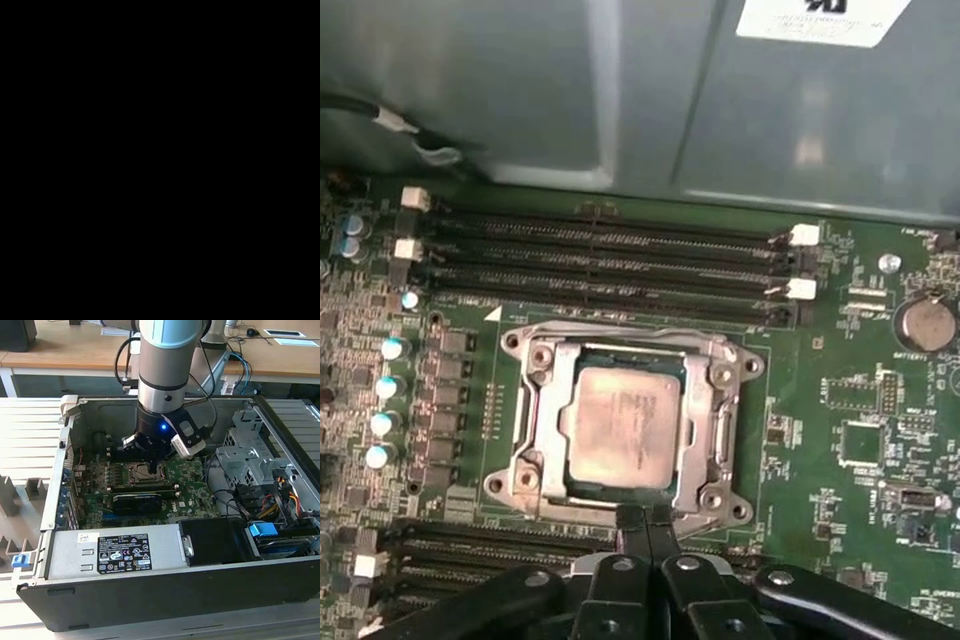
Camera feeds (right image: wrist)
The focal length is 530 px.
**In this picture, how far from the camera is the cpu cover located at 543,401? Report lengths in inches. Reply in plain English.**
The cpu cover located at 543,401 appears at a camera distance of 7.8 inches.

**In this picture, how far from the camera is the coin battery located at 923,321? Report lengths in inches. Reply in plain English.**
The coin battery located at 923,321 appears at a camera distance of 8.2 inches.

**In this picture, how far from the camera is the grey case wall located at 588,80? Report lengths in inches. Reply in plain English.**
The grey case wall located at 588,80 appears at a camera distance of 5.6 inches.

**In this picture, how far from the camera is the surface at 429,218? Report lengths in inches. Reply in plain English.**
The surface at 429,218 appears at a camera distance of 7.8 inches.

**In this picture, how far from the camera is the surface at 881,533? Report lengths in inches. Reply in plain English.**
The surface at 881,533 appears at a camera distance of 8.1 inches.

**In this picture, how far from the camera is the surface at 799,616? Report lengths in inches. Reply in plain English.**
The surface at 799,616 appears at a camera distance of 3.8 inches.

